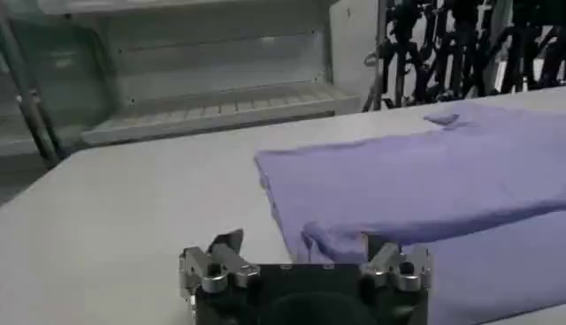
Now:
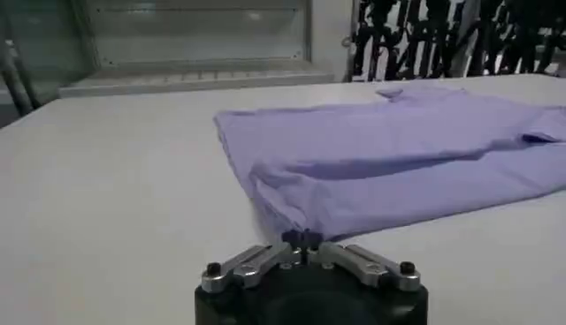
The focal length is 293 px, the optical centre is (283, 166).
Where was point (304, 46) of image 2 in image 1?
[325, 68]
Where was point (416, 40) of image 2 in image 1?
[445, 53]
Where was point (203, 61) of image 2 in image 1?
[223, 91]
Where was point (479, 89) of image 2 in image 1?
[541, 108]
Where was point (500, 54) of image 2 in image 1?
[540, 59]
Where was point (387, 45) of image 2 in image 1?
[414, 61]
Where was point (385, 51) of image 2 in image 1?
[412, 67]
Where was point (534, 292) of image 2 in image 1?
out of view
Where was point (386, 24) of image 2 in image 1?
[411, 39]
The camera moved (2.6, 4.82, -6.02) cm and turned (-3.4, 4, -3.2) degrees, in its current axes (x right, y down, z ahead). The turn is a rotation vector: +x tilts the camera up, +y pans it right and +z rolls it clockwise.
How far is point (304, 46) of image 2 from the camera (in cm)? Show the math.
In image 1: (325, 68)
Lens distortion: small
Corrected for the turn = (325, 68) rotated by (3.4, -4, 3.2) degrees = (311, 51)
Shift in x = 311 − 304 = 7 px, too small to triangulate
Depth by eye ≈ 135.1 cm
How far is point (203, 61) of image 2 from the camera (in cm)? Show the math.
In image 1: (223, 91)
Lens distortion: small
Corrected for the turn = (223, 91) rotated by (3.4, -4, 3.2) degrees = (205, 67)
Shift in y = 67 − 61 = 6 px, too small to triangulate
Depth by eye ≈ 126.8 cm
